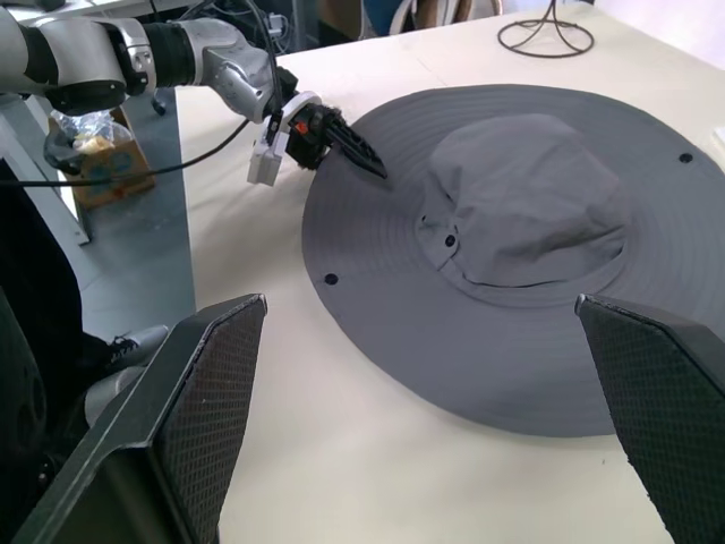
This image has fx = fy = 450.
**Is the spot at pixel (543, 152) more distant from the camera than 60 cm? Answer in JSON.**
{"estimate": false}

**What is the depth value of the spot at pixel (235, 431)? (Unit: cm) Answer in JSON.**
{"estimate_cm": 7.9}

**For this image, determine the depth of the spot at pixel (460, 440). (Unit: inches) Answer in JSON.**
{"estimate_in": 11.9}

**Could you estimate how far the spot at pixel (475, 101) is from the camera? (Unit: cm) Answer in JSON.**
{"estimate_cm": 54.9}

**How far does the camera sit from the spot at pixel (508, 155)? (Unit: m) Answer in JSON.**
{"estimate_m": 0.367}

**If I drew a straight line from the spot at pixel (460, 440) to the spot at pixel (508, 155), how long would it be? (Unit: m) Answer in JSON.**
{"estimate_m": 0.226}

